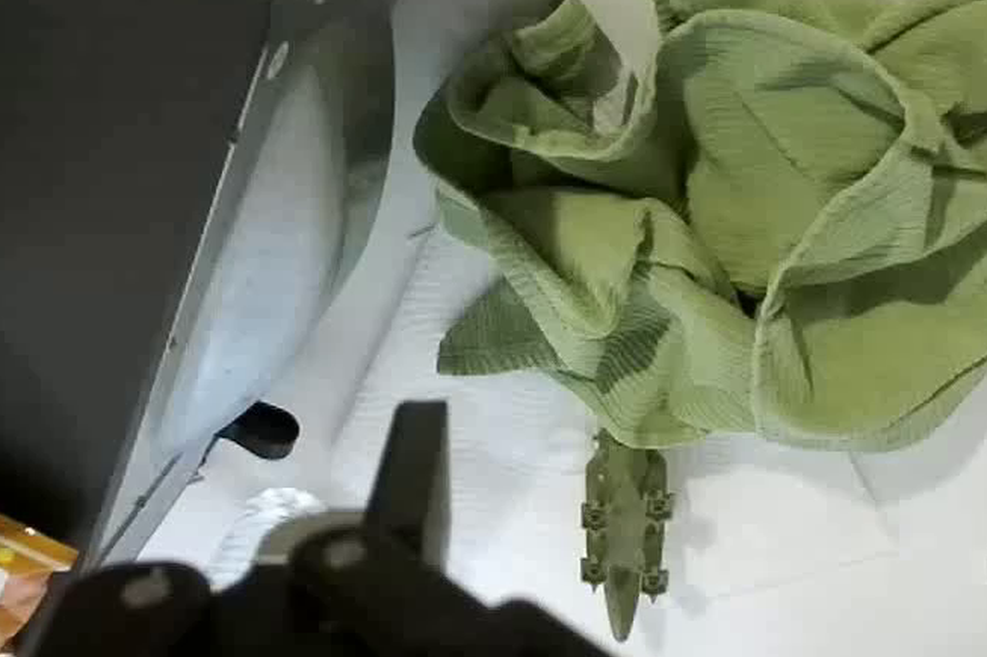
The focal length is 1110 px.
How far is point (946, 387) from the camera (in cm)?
47.9
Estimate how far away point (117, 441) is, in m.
0.40
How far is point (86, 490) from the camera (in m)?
0.41
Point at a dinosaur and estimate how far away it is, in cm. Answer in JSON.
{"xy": [626, 526], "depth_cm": 61.4}
